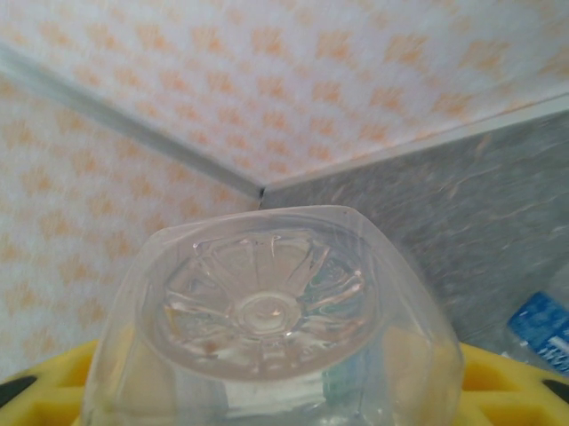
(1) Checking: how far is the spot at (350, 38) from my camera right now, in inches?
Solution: 17.8 inches
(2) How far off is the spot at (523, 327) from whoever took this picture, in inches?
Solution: 12.5 inches
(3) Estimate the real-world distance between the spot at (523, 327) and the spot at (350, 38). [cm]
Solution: 38.4 centimeters
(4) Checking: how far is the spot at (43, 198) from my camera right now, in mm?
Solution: 670 millimeters
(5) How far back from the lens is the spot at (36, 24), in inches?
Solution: 22.3 inches
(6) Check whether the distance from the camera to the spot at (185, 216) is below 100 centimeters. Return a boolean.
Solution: true
